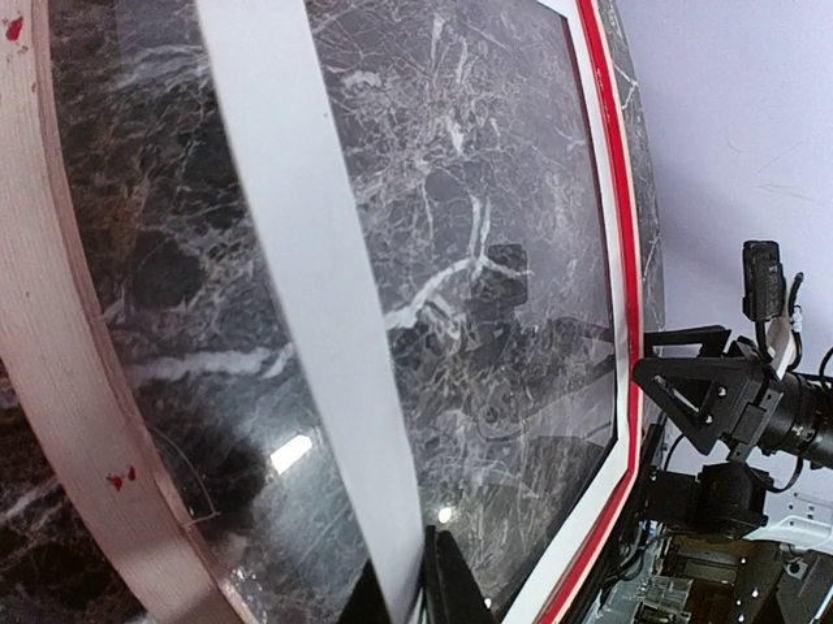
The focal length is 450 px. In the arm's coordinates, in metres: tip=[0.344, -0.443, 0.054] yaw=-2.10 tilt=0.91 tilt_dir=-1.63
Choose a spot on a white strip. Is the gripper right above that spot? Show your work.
White strip: pixel (258, 39)
Spot straight below the gripper: (318, 503)
Offset right in the picture ≈ -0.018 m
Offset up in the picture ≈ 0.122 m
Picture right, in the arm's axes = (cos(yaw), sin(yaw)) = (cos(-2.10), sin(-2.10)) = (-0.505, -0.863)
Picture up, in the arm's axes = (-sin(yaw), cos(yaw)) = (0.863, -0.505)
Move = offset right × picture right + offset up × picture up = -0.018 × (-0.505, -0.863) + 0.122 × (0.863, -0.505) = (0.114, -0.046) m
Goal = tip + move = (0.344, -0.443) + (0.114, -0.046) = (0.458, -0.489) m
Length of the move = √(0.114² + (-0.046)²) = 0.123 m
Lined up (within 0.02 m)? 0.123 ≥ 0.02, so no
